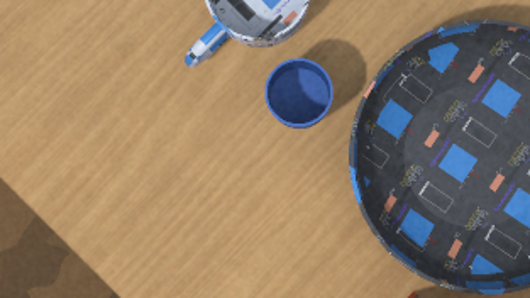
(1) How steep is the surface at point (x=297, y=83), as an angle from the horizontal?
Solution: Around 0 deg
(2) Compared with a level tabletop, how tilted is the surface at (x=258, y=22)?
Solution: Around 0 deg
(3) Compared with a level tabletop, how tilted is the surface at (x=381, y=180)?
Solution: Around 38 deg
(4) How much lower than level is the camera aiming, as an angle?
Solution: Around 88 deg
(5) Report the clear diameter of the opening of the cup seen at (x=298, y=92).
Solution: Around 1.7 in
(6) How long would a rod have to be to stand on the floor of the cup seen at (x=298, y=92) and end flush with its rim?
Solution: Around 2.6 in
